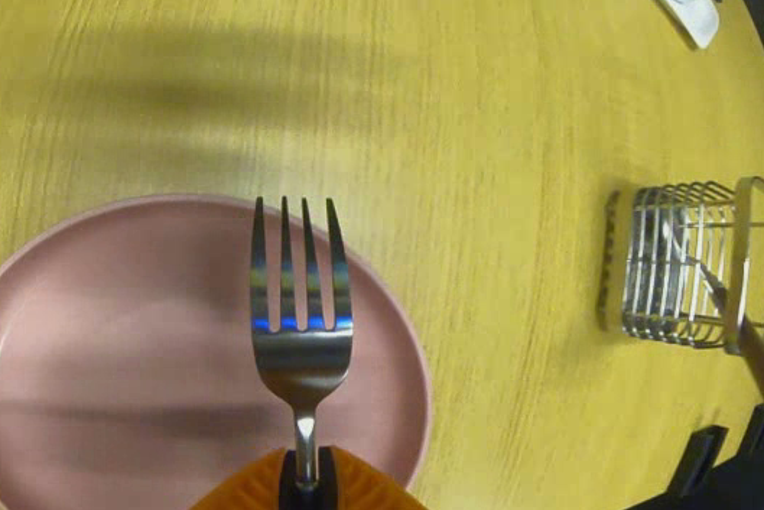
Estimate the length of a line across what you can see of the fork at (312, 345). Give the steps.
Real size ≈ 2.7 cm
Opposite edges: (253, 345), (351, 345)
Size in the image = 351 - 253 = 98 px
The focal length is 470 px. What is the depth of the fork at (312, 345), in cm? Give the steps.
Depth = focal length × real size / size in the image = 470 × 2.7 / 98 = 12.9 cm
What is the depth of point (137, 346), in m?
0.19
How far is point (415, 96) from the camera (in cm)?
22.3
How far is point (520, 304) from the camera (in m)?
0.24
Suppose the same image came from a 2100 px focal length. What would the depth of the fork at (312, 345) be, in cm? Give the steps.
Depth = focal length × real size / size in the image = 2100 × 2.7 / 98 = 57.9 cm
